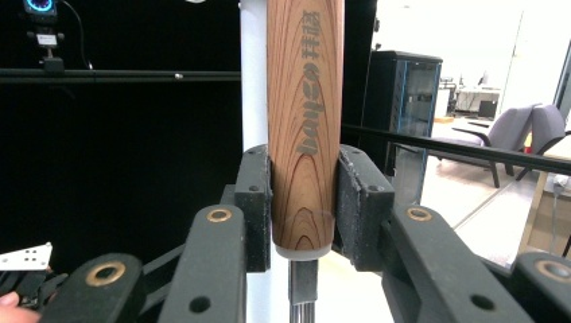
Prompt: Point to a wooden handle, then give the depth in centimeters.
Response: (x=306, y=121), 9 centimeters

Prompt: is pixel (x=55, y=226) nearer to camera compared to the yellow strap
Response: The camera can't see the yellow strap from here.

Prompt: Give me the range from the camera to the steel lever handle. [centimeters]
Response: I don't see the steel lever handle anywhere in the frame.

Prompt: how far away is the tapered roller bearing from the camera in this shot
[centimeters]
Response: I'd need a view that shows the tapered roller bearing, and this one doesn't.

